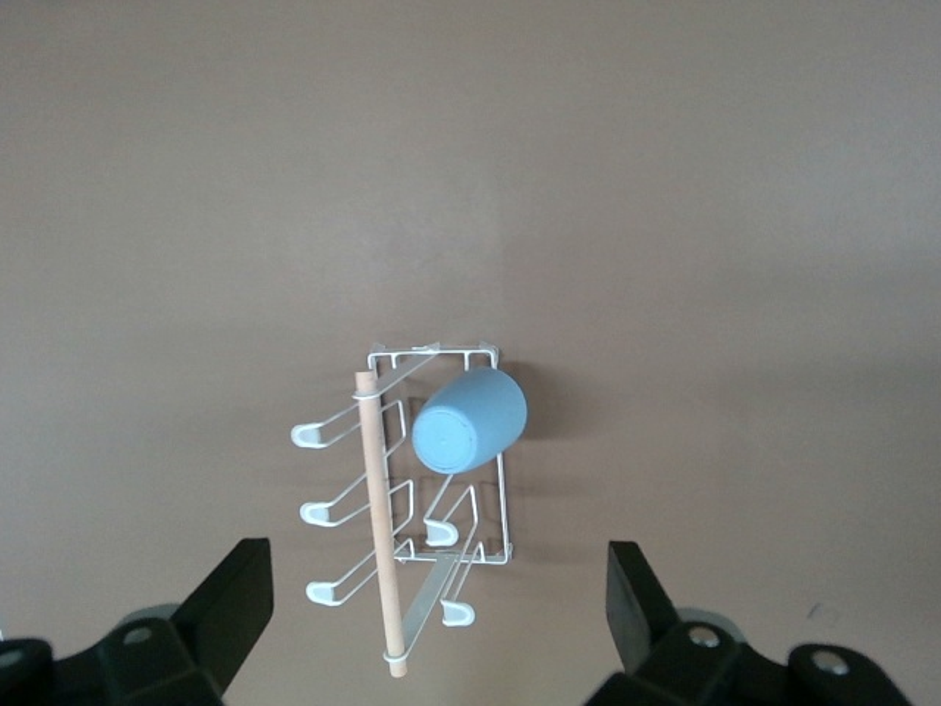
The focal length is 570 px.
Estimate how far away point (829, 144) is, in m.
0.472
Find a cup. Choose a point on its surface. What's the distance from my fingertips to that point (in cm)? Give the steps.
Where the fingertips would meet: at (439, 574), depth ≈ 16.4 cm
Cup: at (466, 421), depth ≈ 41.7 cm
Forward = object depth − fingertip depth = 41.7 − 16.4 = 25.3 cm
Right of the fingertips ≈ 0.4 cm
Down from the fingertips ≈ -1.7 cm
Total distance = √(forward² + right² + down²) = √(25.3² + 0.4² + (-1.7)²) = 25.4 cm
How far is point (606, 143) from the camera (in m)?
0.510
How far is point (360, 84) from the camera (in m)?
0.549
